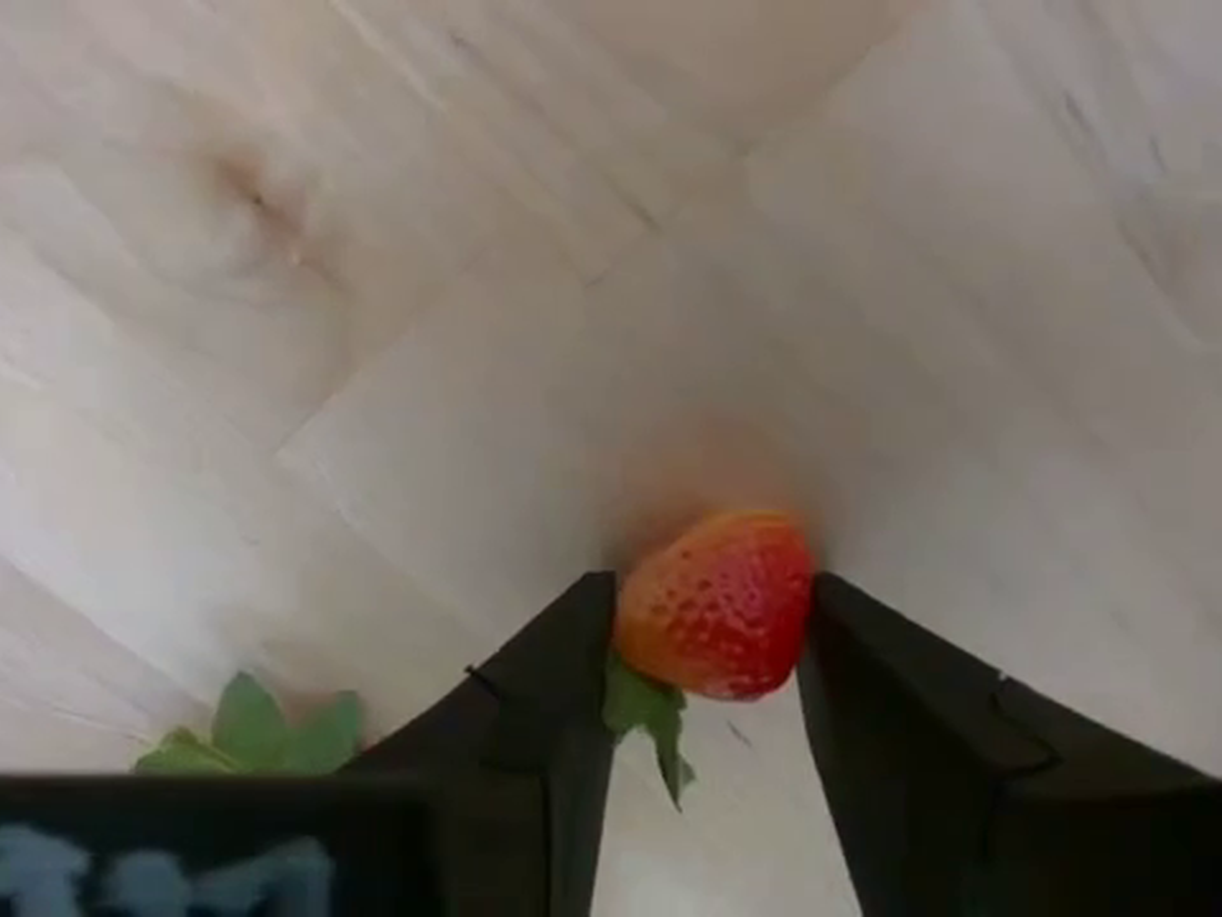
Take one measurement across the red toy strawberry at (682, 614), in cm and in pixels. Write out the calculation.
True span ≈ 2.1 cm
Endpoints: (635, 572), (768, 691)
Span in the image = √((768 - 635)² + (691 - 572)²) = 178 px
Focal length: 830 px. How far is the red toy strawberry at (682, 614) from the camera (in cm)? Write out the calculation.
Depth = focal length · true span / span in the image = 830 · 2.1 / 178 = 9.8 cm
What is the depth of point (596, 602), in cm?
9.3
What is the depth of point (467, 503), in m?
0.10
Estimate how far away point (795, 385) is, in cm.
9.2
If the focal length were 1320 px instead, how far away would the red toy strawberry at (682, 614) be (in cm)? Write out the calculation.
Depth = focal length · true span / span in the image = 1320 · 2.1 / 178 = 15.6 cm
